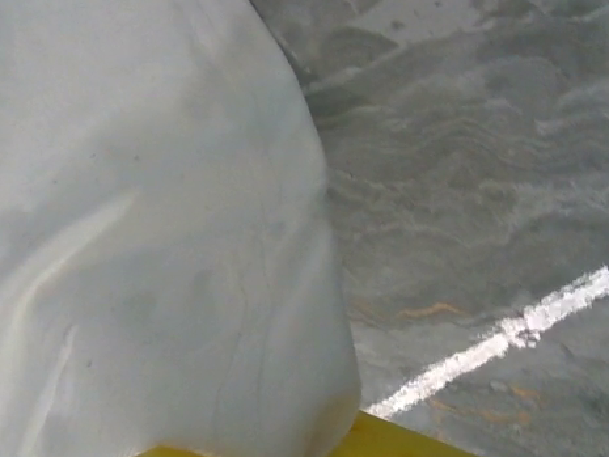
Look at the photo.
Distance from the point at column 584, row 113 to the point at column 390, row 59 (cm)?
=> Around 5.8 cm.
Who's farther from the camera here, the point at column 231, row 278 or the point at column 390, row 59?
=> The point at column 231, row 278.
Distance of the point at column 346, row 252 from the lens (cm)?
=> Around 18.8 cm.
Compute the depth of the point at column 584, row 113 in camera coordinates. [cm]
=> Around 14.5 cm.
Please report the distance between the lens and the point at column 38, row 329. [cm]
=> Around 24.5 cm.
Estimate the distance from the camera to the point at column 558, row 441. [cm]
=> Around 18.0 cm.
